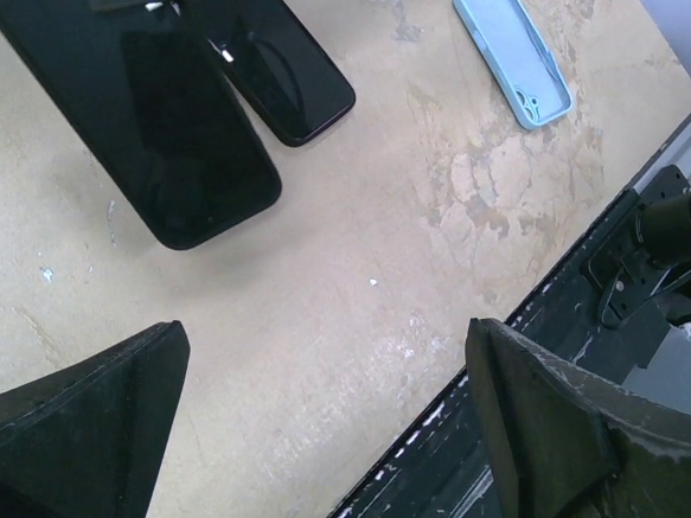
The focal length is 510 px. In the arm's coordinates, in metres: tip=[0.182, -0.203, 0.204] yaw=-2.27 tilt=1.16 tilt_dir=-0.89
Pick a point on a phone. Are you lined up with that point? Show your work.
Phone: pixel (283, 68)
Where the gripper would land if it went straight down: (219, 364)
Gap right in the image ≈ 0.028 m
Gap up in the image ≈ 0.213 m
Image right, in the arm's axes = (cos(yaw), sin(yaw)) = (cos(-2.27), sin(-2.27)) = (-0.644, -0.765)
Image up, in the arm's axes = (-sin(yaw), cos(yaw)) = (0.765, -0.644)
Move = gap right × image right + gap up × image up = 0.028 × (-0.644, -0.765) + 0.213 × (0.765, -0.644) = (0.145, -0.159) m
Target = tip + move = (0.182, -0.203) + (0.145, -0.159) = (0.327, -0.362) m
Distance to move = √(0.145² + (-0.159)²) = 0.215 m
Lined up (within 0.02 m)? 0.215 ≥ 0.02, so no
